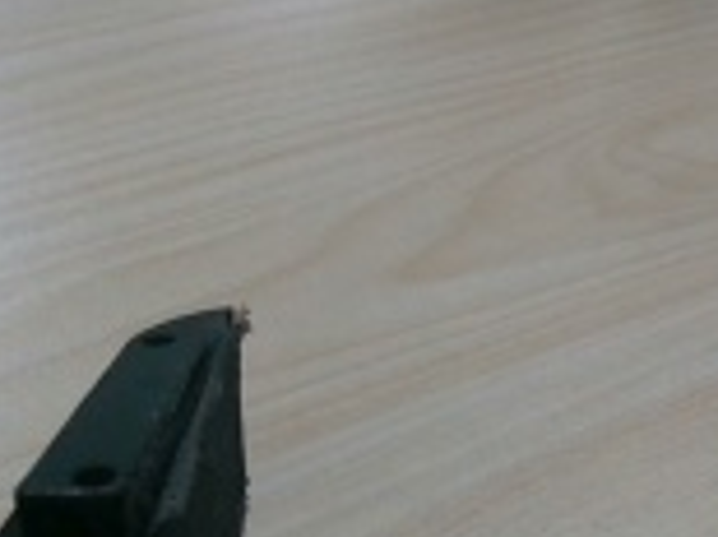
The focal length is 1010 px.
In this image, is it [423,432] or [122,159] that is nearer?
[423,432]

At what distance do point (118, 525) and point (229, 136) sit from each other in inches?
7.35

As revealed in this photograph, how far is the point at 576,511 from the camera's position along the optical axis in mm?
170

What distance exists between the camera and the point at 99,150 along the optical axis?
0.239 m

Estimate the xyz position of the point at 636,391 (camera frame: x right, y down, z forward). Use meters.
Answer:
(0.055, 0.024, 0.194)

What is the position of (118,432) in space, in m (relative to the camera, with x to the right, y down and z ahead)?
(-0.018, 0.013, 0.077)

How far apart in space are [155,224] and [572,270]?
91mm

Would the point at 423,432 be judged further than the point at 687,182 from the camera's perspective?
No

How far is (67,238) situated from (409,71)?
4.38 inches

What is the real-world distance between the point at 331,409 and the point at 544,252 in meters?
0.068

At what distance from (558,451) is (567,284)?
48mm

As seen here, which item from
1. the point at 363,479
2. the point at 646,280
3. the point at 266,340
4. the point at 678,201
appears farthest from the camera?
the point at 678,201

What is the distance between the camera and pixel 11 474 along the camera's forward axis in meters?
0.167

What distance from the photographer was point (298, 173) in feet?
0.783

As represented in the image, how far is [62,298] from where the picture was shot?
20.0 centimetres

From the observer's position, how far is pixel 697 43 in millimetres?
311

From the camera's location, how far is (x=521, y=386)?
19.2cm

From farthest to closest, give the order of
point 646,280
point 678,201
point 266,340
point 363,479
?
point 678,201
point 646,280
point 266,340
point 363,479

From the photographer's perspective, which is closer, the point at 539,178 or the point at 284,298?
the point at 284,298

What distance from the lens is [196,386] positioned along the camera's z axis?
0.088 meters

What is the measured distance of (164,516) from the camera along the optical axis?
0.244 feet

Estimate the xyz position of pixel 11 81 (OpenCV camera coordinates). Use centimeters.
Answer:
(-8.7, -4.7, 25.9)

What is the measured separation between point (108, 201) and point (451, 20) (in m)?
0.132
